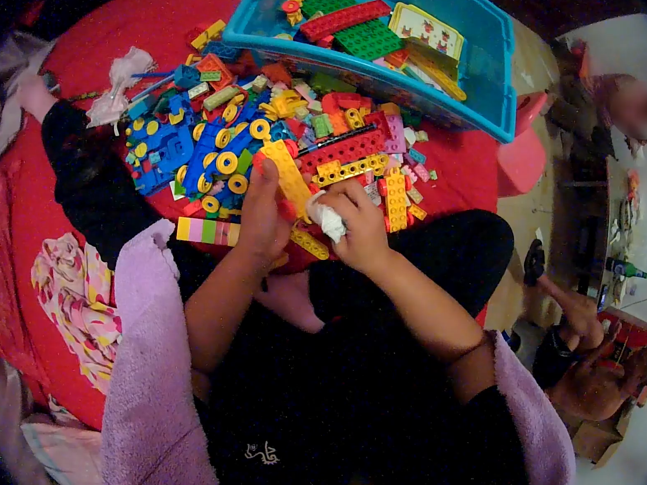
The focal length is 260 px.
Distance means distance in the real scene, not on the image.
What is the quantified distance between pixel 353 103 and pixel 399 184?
0.145 meters

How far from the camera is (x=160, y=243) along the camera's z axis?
302mm

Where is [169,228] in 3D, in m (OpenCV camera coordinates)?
(-0.223, -0.023, 0.322)

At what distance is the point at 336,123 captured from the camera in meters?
0.353

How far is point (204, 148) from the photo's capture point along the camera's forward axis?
30.7 centimetres

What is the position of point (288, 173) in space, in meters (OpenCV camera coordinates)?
(-0.041, -0.082, 0.296)

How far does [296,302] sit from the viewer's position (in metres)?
0.394

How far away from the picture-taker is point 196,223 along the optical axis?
321mm

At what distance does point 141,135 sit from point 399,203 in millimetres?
441

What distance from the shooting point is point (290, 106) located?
334 millimetres

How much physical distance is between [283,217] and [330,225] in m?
0.059

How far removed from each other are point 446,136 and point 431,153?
0.165 ft

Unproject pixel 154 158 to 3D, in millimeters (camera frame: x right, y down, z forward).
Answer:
(-251, -127, 304)

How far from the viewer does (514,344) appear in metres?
1.238

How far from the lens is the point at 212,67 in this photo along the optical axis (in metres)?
0.297

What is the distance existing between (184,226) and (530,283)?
1691 millimetres

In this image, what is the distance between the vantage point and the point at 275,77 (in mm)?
319
